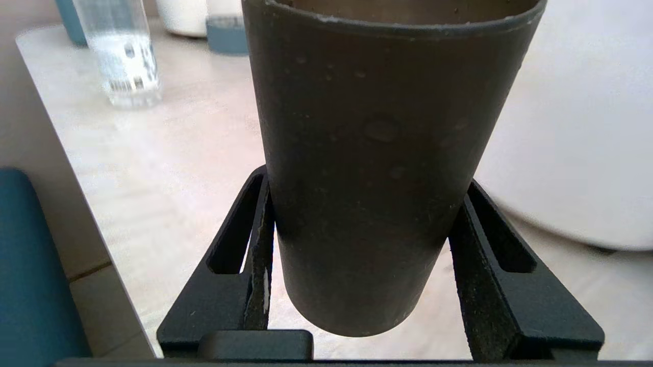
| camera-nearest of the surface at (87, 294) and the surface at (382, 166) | surface at (382, 166) |
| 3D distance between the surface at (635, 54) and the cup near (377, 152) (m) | 0.23 |
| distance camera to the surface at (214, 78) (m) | 0.56 |
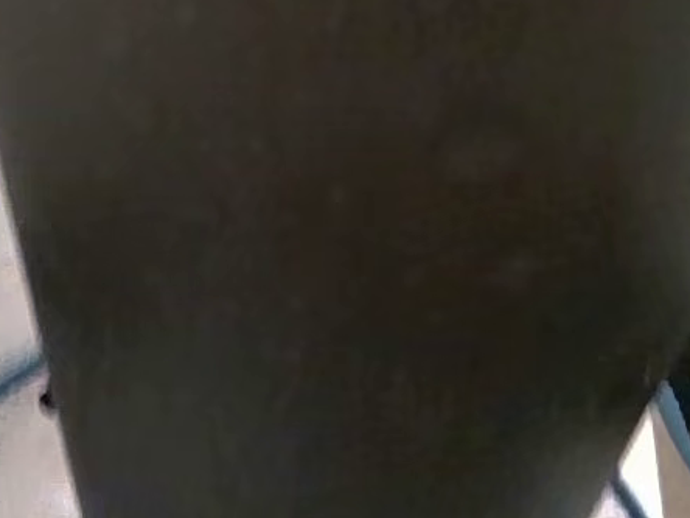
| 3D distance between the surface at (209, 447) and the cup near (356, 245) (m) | 0.03 |
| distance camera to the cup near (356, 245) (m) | 0.07 |
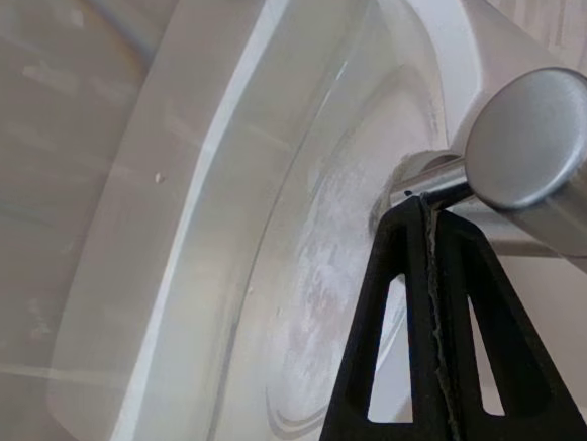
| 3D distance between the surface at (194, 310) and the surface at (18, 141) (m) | 0.05 |
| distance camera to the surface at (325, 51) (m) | 0.17 |
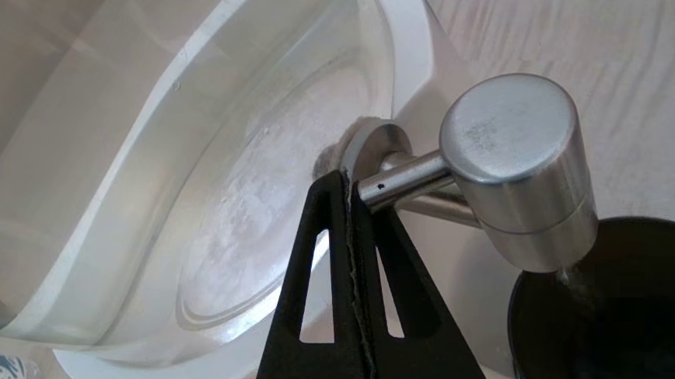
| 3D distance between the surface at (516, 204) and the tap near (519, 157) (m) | 0.01 |
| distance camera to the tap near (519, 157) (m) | 0.09 |
